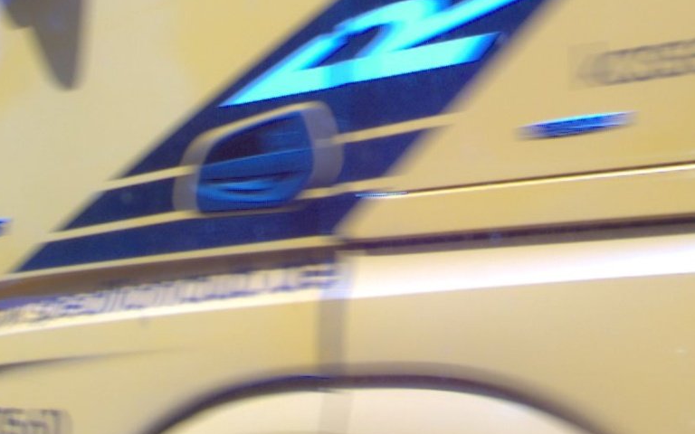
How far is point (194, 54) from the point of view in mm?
1534

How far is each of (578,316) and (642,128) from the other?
0.33m

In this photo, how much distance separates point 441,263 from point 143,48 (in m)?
0.65

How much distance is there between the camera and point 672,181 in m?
1.22

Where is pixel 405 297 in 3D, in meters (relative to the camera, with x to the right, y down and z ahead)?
(0.11, 0.14, 1.64)

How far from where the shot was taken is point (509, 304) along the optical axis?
1.57m

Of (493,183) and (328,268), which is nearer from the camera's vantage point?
(328,268)

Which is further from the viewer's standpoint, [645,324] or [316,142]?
[645,324]

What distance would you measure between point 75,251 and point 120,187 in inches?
8.1

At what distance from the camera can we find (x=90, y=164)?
5.91ft

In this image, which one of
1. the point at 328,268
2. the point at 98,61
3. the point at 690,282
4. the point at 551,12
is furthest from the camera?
the point at 98,61

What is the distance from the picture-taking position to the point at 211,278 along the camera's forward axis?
5.54 feet

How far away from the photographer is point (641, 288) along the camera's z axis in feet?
4.86

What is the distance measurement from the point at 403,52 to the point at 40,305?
982mm

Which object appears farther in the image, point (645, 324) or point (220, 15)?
point (220, 15)

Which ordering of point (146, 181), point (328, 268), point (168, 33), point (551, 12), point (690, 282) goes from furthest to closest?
point (146, 181), point (168, 33), point (690, 282), point (551, 12), point (328, 268)

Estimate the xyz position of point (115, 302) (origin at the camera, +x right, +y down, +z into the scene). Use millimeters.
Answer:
(-430, 155, 1693)

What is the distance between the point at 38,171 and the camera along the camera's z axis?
6.44ft

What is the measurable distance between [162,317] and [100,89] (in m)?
0.44

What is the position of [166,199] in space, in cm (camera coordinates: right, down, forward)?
(-34, -3, 170)

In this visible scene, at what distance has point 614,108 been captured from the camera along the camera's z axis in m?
1.55

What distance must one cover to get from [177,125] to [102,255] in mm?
351

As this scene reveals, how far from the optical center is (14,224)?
6.44 feet
